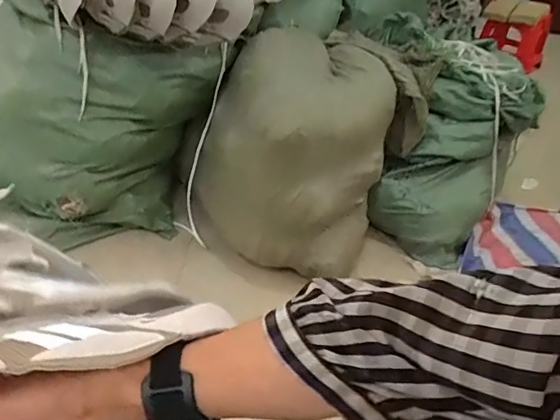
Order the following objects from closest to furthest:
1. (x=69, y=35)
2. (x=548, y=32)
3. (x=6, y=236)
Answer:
1. (x=6, y=236)
2. (x=69, y=35)
3. (x=548, y=32)

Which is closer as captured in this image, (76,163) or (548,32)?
(76,163)

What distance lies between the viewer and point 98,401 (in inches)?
13.13

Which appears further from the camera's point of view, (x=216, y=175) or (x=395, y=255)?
(x=395, y=255)

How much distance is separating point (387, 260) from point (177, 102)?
59.6 cm

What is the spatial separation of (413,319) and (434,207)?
88.3cm

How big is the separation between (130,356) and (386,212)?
913mm

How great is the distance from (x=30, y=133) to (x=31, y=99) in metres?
0.072

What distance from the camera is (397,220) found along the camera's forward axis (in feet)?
3.763

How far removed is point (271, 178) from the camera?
38.36 inches

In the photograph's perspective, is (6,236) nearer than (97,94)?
Yes

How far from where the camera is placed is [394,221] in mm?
1154

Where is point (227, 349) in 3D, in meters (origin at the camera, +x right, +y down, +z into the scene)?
(-0.036, 0.095, 0.335)

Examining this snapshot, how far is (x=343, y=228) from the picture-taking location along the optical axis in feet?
3.437

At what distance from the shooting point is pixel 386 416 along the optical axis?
302 mm

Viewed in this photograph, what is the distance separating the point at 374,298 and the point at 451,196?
929 millimetres

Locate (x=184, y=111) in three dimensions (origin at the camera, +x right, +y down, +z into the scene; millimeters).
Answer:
(-206, -211, 1065)

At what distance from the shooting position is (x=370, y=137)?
102.5cm

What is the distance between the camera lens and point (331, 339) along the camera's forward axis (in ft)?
0.997

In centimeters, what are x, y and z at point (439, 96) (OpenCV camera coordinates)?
(35.9, -25.7, 111.7)

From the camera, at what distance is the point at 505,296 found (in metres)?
0.265

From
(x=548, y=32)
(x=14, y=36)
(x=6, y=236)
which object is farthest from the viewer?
(x=548, y=32)

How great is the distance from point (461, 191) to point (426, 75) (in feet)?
0.934
